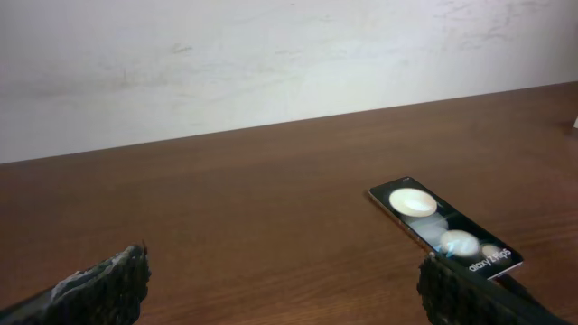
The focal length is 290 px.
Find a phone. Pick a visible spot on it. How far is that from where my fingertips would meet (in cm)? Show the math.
Where the fingertips would meet: pixel (286, 266), depth: about 9.5 cm
Phone: pixel (444, 230), depth: about 32.4 cm
Ahead = object depth - fingertip depth = 32.4 - 9.5 = 22.9 cm
Right of the fingertips: about 17.3 cm
Down from the fingertips: about 4.1 cm
Distance = sqrt(ahead^2 + right^2 + down^2) = sqrt(22.9^2 + 17.3^2 + 4.1^2) = 29.0 cm
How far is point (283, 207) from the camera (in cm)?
39.1
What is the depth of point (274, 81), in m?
0.586
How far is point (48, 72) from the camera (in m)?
0.500
